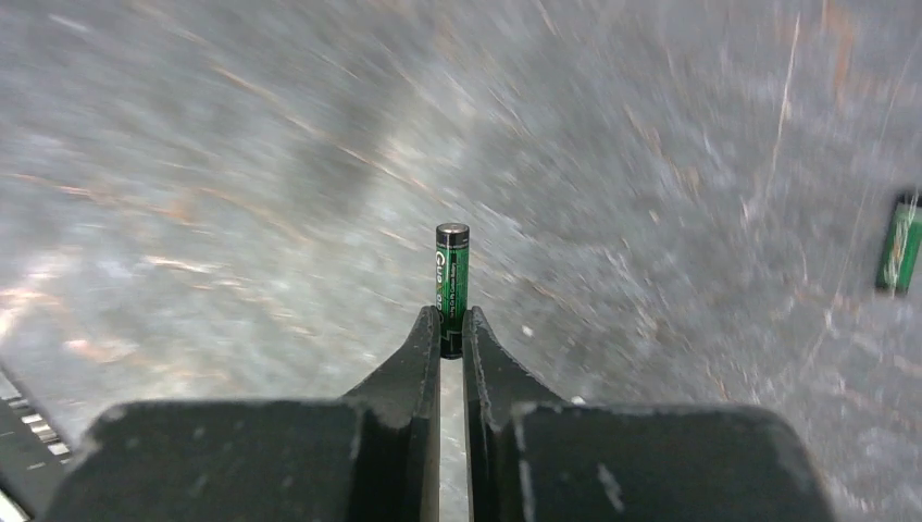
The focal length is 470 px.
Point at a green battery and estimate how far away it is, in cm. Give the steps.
Pixel: (904, 234)
Edge pixels: (891, 290), (916, 190)
Apparent size = sqrt((916 - 891)^2 + (290 - 190)^2) = 103 px
True size ≈ 4.2 cm
Distance = focal length * true size / apparent size = 470 * 4.2 / 103 = 19.2 cm
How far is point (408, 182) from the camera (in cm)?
21.7
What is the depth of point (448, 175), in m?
0.214
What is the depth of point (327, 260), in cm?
22.4
